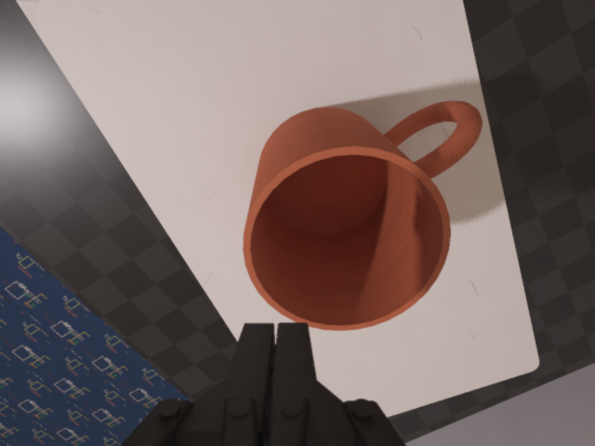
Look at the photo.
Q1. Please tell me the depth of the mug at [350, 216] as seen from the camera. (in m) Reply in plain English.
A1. It's 0.252 metres away.

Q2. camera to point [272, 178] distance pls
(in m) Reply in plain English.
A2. Looks like 0.143 metres.

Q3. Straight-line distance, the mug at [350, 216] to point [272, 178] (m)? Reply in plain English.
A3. They're about 0.118 metres apart.

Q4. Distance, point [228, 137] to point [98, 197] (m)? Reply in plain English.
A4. Best guess: 0.094 metres.

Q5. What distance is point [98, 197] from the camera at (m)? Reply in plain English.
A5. About 0.246 metres.

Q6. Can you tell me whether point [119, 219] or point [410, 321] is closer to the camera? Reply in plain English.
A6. Point [119, 219] is in front.

